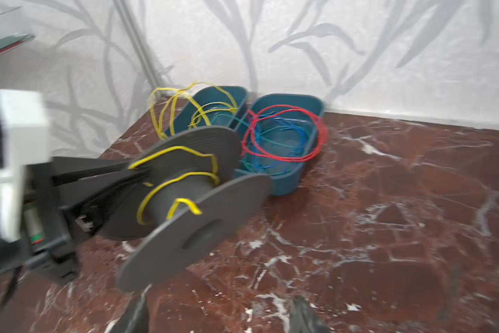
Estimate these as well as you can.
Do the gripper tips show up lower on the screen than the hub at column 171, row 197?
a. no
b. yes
b

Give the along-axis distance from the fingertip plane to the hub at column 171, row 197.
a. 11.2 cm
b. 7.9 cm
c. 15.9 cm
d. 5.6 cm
c

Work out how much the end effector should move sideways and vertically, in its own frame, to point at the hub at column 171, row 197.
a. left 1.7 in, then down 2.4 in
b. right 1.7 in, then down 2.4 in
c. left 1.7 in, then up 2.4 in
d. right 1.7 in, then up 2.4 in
a

